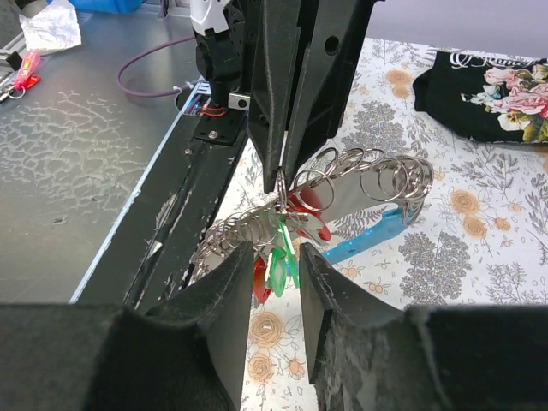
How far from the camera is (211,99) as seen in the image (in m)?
0.581

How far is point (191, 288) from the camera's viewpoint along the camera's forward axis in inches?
3.68

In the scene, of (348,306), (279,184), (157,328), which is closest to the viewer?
(157,328)

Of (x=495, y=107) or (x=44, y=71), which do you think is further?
(x=44, y=71)

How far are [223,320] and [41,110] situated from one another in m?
0.703

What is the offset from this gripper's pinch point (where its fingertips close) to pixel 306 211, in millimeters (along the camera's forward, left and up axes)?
(31, -16, 17)

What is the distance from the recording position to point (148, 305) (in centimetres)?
40.8

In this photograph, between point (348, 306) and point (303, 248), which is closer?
point (348, 306)

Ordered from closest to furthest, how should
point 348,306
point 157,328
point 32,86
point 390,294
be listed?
point 157,328, point 348,306, point 390,294, point 32,86

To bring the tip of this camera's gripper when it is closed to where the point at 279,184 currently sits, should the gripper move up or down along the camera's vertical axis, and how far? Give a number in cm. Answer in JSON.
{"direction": "up", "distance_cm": 3.1}

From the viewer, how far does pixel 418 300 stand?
15.79 inches

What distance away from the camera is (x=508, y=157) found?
51.3 cm

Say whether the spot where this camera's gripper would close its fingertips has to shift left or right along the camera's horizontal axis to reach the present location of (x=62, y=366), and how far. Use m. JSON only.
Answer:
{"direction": "left", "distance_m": 0.019}

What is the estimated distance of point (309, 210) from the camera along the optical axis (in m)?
0.181

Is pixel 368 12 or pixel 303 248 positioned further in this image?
pixel 368 12

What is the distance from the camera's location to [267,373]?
0.364 metres

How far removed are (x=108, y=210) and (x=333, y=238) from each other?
322 mm

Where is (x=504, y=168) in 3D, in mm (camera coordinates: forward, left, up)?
(502, -344, 62)

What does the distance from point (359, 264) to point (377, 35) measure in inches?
21.89

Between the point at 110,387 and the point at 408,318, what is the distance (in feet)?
0.100

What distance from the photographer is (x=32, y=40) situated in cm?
69.0

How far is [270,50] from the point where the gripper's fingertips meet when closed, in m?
0.104

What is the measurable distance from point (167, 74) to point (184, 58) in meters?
0.057

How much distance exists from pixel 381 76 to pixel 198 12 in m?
0.354

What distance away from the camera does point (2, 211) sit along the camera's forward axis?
486 mm

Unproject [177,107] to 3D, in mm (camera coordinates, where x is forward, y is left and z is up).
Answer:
(594, 177, 181)

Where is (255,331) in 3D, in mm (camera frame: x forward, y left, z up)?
(388, 25, -142)
